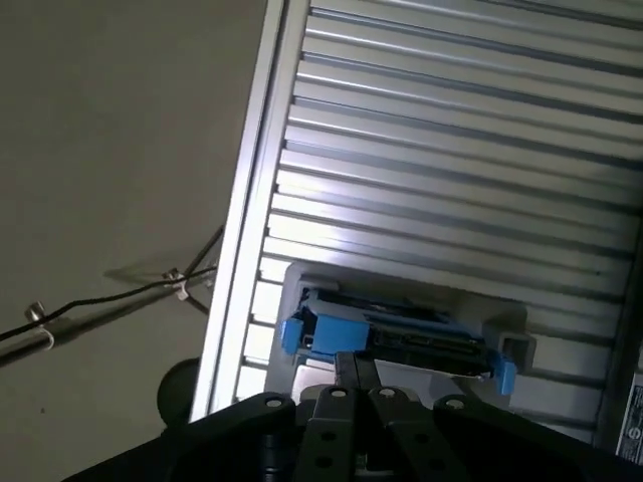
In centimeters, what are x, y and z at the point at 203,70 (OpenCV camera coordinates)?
(-35.5, -51.0, 115.5)

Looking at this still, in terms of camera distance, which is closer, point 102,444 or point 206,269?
point 206,269

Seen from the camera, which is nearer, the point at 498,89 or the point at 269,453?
the point at 269,453

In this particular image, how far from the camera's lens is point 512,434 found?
88 mm

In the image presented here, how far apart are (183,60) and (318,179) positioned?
40.36 inches

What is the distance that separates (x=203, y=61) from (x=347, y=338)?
1.18m

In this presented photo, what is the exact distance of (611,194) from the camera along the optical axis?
13.56 inches

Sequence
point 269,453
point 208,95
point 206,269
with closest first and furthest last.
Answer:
point 269,453
point 206,269
point 208,95

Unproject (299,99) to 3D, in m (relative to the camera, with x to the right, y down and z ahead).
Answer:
(-0.021, -0.129, 0.352)

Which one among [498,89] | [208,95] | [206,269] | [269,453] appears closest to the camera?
[269,453]

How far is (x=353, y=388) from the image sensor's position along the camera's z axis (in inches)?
4.46

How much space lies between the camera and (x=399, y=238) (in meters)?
0.35

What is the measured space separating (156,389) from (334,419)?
126.1cm

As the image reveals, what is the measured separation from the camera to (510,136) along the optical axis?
1.132 feet

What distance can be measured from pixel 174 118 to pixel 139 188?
230mm

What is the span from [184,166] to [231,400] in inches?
37.00

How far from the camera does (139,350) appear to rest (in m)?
1.17

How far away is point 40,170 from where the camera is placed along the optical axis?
3.804 ft

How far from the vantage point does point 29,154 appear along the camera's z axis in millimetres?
1159

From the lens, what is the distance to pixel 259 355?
355 millimetres

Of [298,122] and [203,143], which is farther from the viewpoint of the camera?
[203,143]

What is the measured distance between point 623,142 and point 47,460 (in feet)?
5.20

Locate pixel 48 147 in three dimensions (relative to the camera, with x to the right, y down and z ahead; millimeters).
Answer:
(-818, -286, 1159)
